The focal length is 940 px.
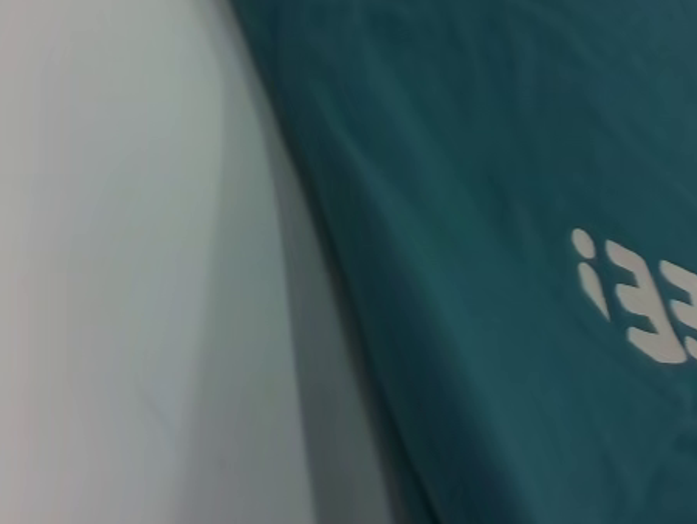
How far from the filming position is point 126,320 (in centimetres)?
22.4

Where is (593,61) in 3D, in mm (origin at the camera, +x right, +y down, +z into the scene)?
(124, -102, 475)

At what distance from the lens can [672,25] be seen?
57.8cm

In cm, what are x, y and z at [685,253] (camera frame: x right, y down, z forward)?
(15.4, -0.4, 43.2)

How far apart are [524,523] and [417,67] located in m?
0.18

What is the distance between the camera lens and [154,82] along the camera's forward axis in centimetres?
26.8

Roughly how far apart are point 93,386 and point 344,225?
0.10 meters

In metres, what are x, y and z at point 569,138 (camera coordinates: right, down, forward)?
(0.098, -0.055, 0.415)

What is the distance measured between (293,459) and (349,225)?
7.7cm

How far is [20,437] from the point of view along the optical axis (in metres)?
0.19

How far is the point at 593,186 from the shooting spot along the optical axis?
40.8cm

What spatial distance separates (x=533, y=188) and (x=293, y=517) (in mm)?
193

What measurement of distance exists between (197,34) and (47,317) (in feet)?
0.38

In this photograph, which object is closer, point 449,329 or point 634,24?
point 449,329

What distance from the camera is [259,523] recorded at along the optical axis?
0.22 m

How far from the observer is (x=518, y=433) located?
11.31 inches

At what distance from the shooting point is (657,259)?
412mm

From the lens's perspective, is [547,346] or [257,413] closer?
[257,413]

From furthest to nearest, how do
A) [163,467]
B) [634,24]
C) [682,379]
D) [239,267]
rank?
1. [634,24]
2. [682,379]
3. [239,267]
4. [163,467]

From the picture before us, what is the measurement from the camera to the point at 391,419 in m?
0.26

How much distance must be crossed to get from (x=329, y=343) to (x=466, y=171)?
0.11 meters

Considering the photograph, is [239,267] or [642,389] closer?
[239,267]

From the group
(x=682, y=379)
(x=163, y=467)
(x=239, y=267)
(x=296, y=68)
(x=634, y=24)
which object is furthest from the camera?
(x=634, y=24)
